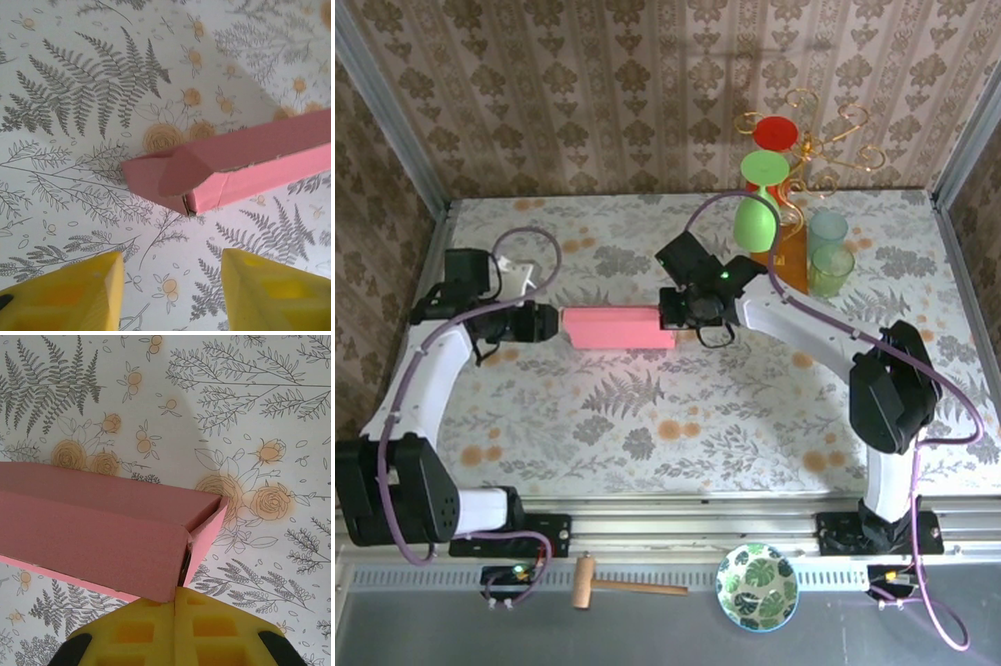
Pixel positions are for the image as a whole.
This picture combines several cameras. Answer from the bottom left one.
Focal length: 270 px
1. Robot, is the box located at x=72, y=535 under 67 mm from your finger tips?
Yes.
